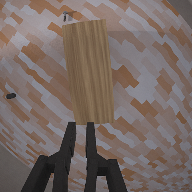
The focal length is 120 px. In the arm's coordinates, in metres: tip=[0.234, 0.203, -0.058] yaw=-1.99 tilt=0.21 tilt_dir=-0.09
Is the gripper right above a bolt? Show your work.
Bolt: at (64, 15)
Spot straight below the gripper: (84, 116)
Error right in the image ~ -0.045 m
Error up in the image ~ 0.163 m
Image right, in the arm's axes = (cos(yaw), sin(yaw)) = (cos(-1.99), sin(-1.99)) = (-0.407, -0.913)
Image up, in the arm's axes = (-sin(yaw), cos(yaw)) = (0.913, -0.407)
Move = error right * image right + error up * image up = -0.045 * (-0.407, -0.913) + 0.163 * (0.913, -0.407) = (0.167, -0.025) m
Goal = tip + move = (0.234, 0.203) + (0.167, -0.025) = (0.401, 0.178) m
Distance to move = sqrt(0.167**2 + (-0.025)**2) = 0.169 m
Lined up (within 0.02 m)? 0.169 >= 0.02, so no
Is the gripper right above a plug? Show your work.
Plug: at (10, 96)
Spot straight below the gripper: (84, 116)
Error right in the image ~ -0.176 m
Error up in the image ~ 0.008 m
Image right, in the arm's axes = (cos(yaw), sin(yaw)) = (cos(-1.99), sin(-1.99)) = (-0.407, -0.913)
Image up, in the arm's axes = (-sin(yaw), cos(yaw)) = (0.913, -0.407)
Move = error right * image right + error up * image up = -0.176 * (-0.407, -0.913) + 0.008 * (0.913, -0.407) = (0.079, 0.157) m
Goal = tip + move = (0.234, 0.203) + (0.079, 0.157) = (0.313, 0.360) m
Distance to move = sqrt(0.079**2 + 0.157**2) = 0.176 m
Lined up (within 0.02 m)? 0.176 >= 0.02, so no
